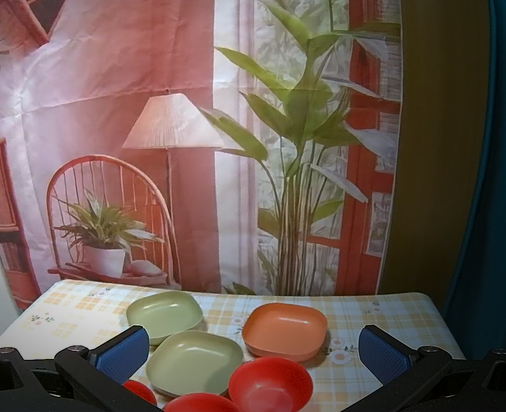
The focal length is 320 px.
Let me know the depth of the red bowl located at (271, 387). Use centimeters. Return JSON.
{"estimate_cm": 43.1}

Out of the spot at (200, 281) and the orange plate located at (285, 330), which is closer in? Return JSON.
{"estimate": "orange plate located at (285, 330)"}

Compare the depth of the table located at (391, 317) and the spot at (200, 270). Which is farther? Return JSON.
{"estimate": "spot at (200, 270)"}

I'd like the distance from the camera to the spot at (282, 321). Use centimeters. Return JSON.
{"estimate_cm": 59.5}

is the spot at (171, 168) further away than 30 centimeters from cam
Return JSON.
{"estimate": true}

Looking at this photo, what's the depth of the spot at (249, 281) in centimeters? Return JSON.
{"estimate_cm": 78.3}

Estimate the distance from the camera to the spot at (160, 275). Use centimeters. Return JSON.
{"estimate_cm": 81.7}

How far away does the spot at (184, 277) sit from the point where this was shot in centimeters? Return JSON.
{"estimate_cm": 80.9}

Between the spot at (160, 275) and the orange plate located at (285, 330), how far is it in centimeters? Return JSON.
{"estimate_cm": 39.4}

